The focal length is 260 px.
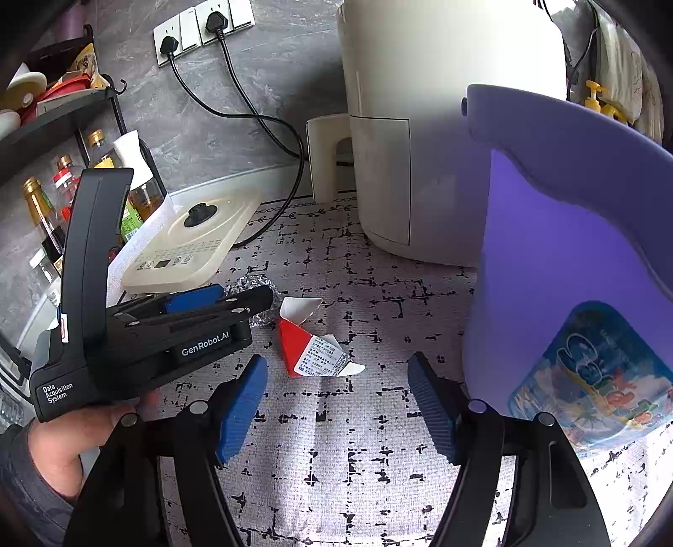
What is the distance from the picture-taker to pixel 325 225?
1.045 feet

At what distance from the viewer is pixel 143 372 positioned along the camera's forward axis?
83mm

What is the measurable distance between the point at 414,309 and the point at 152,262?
318 millimetres

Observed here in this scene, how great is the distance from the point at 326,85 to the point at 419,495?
458 mm

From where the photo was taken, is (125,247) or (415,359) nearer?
(415,359)

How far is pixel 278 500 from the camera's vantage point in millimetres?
112

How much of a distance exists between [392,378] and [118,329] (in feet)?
0.545

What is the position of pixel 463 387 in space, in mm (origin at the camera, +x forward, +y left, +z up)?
(151, -86, -67)

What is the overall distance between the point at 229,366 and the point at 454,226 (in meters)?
0.216

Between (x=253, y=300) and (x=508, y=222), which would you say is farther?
(x=253, y=300)

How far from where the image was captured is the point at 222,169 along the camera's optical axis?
0.389 metres

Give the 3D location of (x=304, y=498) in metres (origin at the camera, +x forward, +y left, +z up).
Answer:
(0.114, 0.019, -0.123)

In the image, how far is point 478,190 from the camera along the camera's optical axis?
163 mm

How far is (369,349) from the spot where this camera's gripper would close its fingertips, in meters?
0.062

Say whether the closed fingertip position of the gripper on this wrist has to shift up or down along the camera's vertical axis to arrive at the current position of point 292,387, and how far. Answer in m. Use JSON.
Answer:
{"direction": "down", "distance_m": 0.032}

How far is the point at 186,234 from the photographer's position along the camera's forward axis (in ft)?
1.022

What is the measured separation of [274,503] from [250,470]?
29 mm

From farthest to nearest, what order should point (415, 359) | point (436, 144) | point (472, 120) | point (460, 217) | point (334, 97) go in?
point (334, 97), point (460, 217), point (436, 144), point (415, 359), point (472, 120)

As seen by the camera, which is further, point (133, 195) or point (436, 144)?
point (133, 195)

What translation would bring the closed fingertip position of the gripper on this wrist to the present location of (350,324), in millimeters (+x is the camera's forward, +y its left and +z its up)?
(73, -10, 9)

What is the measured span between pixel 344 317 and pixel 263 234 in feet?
0.604

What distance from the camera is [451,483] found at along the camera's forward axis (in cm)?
10.8

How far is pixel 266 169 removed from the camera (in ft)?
1.265

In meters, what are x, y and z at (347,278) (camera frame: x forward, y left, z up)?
(0.239, -0.010, 0.009)

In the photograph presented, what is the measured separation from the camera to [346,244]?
279 mm

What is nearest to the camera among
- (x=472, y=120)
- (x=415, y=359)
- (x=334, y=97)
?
(x=472, y=120)

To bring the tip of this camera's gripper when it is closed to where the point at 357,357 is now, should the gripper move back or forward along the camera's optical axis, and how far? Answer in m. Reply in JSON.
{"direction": "forward", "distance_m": 0.052}
